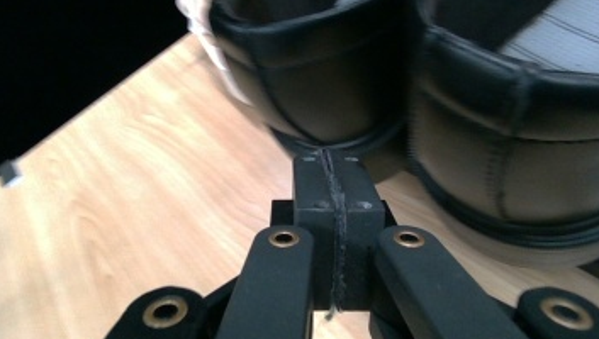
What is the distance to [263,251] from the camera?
0.070 metres

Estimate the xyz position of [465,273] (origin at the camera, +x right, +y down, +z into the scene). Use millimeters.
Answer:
(28, 18, 63)

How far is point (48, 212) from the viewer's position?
0.383m

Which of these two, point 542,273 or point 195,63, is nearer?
point 542,273

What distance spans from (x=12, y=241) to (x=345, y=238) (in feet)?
1.393

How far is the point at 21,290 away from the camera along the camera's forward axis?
1.086ft

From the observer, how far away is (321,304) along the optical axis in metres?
0.085

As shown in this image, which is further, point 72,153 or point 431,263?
point 72,153

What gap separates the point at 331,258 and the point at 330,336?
0.173m

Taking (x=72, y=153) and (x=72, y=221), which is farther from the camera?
(x=72, y=153)

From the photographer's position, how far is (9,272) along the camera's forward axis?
1.144 ft

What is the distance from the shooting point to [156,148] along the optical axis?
39.3 cm

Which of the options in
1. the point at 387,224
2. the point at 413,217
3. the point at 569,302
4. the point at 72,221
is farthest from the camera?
the point at 72,221

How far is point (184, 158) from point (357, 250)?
1.041 feet

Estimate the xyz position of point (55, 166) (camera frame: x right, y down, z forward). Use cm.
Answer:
(-28.8, -0.3, 42.9)

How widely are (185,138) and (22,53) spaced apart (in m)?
0.527

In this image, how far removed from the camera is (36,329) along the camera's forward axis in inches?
11.85

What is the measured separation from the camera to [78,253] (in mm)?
336

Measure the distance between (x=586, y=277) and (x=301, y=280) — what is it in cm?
22.6

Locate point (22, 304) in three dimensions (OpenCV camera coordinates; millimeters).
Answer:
(-242, 118, 321)

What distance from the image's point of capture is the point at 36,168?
43.7 cm

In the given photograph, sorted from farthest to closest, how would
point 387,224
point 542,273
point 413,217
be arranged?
point 413,217 → point 542,273 → point 387,224

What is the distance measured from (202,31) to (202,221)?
225 mm
